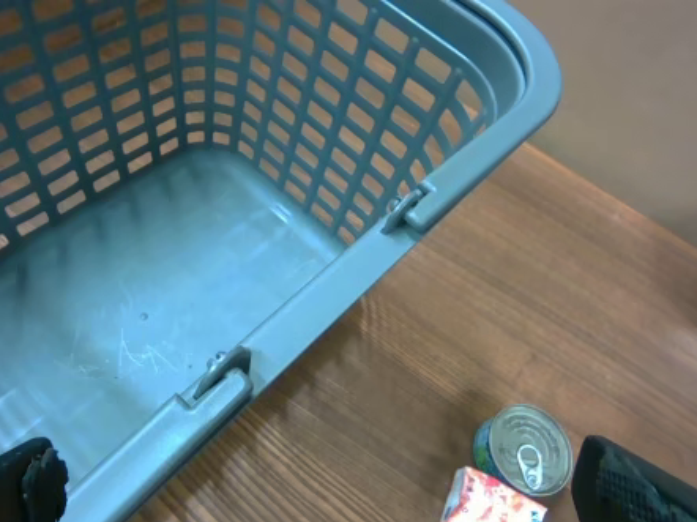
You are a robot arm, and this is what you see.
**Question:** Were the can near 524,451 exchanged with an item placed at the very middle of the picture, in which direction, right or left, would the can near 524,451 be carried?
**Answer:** left

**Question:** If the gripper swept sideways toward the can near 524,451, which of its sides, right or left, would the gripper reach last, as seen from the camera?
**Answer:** right

